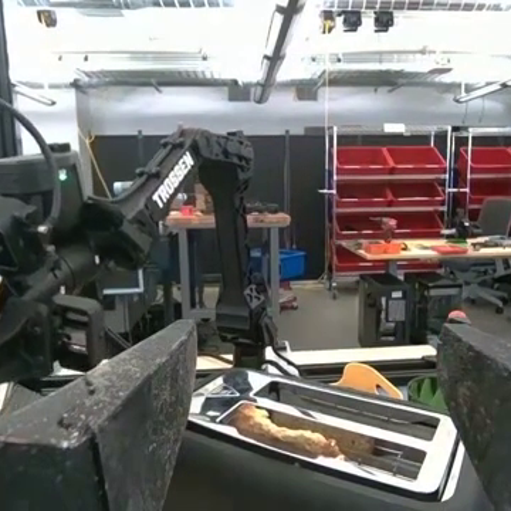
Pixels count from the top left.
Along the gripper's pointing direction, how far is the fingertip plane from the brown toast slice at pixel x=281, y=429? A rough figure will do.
around 0.13 meters
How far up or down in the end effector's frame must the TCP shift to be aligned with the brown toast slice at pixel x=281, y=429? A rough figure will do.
down 0.14 meters
